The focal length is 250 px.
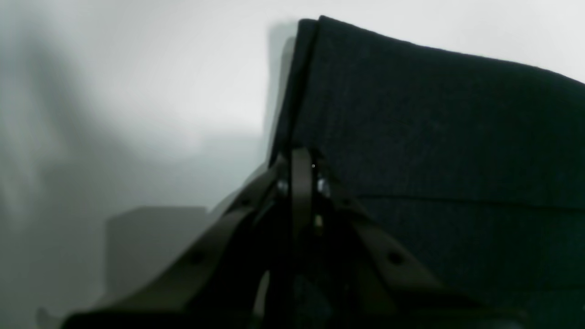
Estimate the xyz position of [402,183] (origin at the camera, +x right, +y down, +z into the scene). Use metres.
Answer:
(0.054, 0.009, 0.127)

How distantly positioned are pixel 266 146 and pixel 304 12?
70mm

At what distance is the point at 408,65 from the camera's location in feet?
0.420

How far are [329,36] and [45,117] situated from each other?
0.467 feet

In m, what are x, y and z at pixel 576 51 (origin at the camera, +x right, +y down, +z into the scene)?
(0.165, -0.068, 0.143)

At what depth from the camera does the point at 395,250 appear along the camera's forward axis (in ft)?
0.214

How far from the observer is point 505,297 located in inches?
5.35

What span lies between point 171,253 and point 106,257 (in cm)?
3.1

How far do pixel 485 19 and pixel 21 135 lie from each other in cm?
25.1

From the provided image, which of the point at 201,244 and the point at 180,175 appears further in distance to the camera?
the point at 180,175

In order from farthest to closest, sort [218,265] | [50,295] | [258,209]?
[50,295] → [258,209] → [218,265]

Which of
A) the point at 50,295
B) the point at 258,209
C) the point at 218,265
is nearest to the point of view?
the point at 218,265

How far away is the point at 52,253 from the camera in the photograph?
11.8 cm

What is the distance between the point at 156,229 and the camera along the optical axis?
0.391 ft

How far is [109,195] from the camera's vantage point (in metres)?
0.118

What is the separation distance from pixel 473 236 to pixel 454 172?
3.6 cm

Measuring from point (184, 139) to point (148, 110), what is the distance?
0.073 feet

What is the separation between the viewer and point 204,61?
119 millimetres

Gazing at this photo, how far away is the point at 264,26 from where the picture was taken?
12.0 cm

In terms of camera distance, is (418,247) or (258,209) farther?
(418,247)

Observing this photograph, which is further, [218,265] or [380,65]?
[380,65]

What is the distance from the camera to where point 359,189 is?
12.3 cm

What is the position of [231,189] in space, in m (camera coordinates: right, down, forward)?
(-0.031, 0.011, 0.119)
